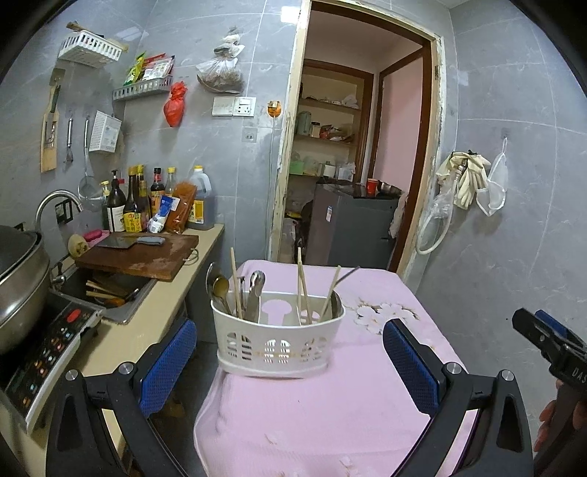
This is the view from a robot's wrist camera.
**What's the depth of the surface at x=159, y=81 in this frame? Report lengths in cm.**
Looks like 56 centimeters.

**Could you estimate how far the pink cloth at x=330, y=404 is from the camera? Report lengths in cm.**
Approximately 29 centimeters.

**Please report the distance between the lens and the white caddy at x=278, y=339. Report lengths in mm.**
That's 285 millimeters.

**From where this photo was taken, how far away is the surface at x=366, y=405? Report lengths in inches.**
Close to 11 inches.

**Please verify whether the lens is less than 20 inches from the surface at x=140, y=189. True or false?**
false

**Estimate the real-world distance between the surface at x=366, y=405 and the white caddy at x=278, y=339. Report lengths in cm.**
Roughly 18 centimeters in a straight line.

